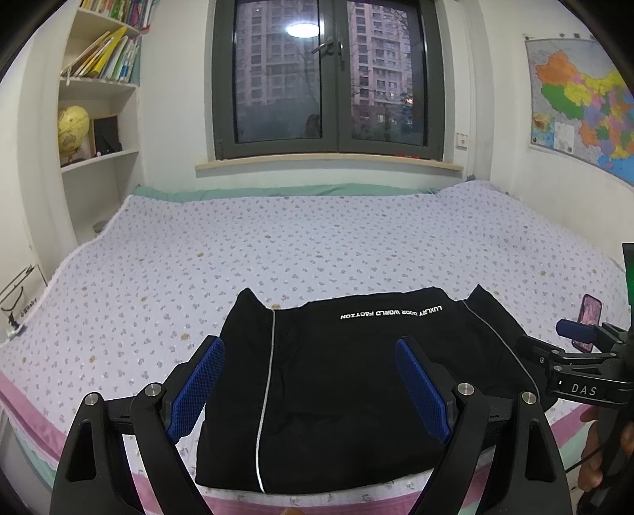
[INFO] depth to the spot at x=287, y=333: 38.6 cm
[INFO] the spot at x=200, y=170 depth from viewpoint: 104.5 cm
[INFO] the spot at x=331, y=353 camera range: 34.7 cm
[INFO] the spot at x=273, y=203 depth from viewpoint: 95.8 cm
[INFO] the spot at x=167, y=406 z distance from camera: 6.5 cm
